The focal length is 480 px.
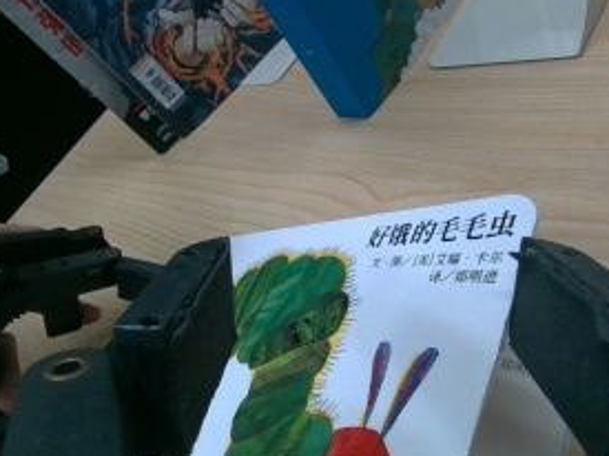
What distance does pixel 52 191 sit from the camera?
510mm

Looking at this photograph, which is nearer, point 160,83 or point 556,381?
point 556,381

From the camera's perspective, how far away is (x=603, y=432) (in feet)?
0.221

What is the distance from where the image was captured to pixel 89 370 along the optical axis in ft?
0.212

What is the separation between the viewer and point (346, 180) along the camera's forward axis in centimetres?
25.3

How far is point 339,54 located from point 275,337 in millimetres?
150

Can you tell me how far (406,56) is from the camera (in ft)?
0.916

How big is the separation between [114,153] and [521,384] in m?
0.431

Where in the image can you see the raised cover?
(351, 337)

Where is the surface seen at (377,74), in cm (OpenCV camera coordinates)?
(4.1, -8.6, 26.9)

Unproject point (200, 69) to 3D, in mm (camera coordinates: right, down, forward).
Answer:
(-83, -127, 393)

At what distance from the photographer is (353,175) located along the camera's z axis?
25.3 cm

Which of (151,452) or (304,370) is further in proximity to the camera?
(304,370)

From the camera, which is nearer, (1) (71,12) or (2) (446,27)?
(2) (446,27)

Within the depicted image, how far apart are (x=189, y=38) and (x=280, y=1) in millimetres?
171

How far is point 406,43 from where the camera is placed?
0.277 m

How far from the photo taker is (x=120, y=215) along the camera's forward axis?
0.382 meters
